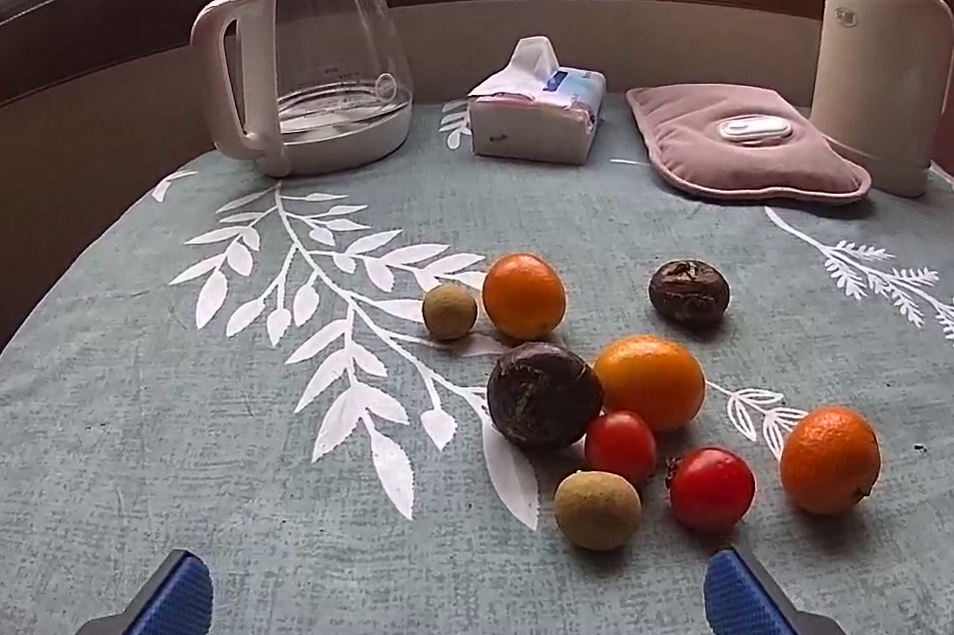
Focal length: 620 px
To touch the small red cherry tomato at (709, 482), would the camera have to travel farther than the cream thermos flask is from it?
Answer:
no
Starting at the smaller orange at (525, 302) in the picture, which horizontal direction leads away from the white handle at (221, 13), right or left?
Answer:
right
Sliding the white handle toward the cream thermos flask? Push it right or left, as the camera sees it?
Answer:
right
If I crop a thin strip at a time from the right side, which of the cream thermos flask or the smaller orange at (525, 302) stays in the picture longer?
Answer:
the smaller orange
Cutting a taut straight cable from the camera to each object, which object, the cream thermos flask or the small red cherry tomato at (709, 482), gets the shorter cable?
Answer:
the small red cherry tomato
